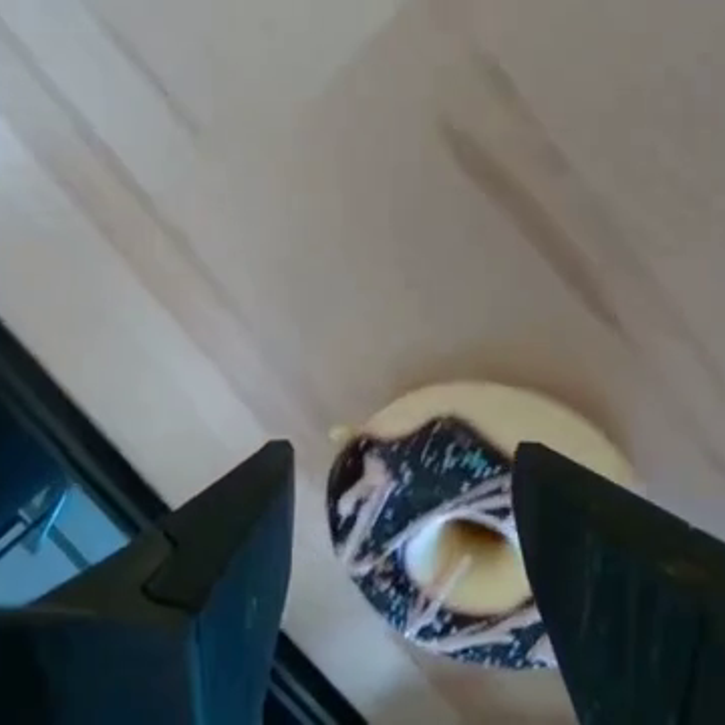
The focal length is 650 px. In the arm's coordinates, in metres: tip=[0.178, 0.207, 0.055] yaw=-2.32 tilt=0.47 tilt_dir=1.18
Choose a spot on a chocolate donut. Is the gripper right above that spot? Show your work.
Chocolate donut: at (448, 544)
Going straight down, the gripper lands at: (512, 317)
Error right in the picture ≈ -0.005 m
Error up in the picture ≈ -0.055 m
Picture right, in the arm's axes = (cos(yaw), sin(yaw)) = (cos(-2.32), sin(-2.32)) = (-0.681, -0.732)
Picture up, in the arm's axes = (-sin(yaw), cos(yaw)) = (0.732, -0.681)
Move = error right * picture right + error up * picture up = -0.005 * (-0.681, -0.732) + (-0.055) * (0.732, -0.681) = (-0.037, 0.041) m
Goal = tip + move = (0.178, 0.207) + (-0.037, 0.041) = (0.141, 0.248) m
Length of the move = sqrt((-0.037)^2 + 0.041^2) = 0.055 m
Lined up (within 0.02 m)? 0.055 >= 0.02, so no
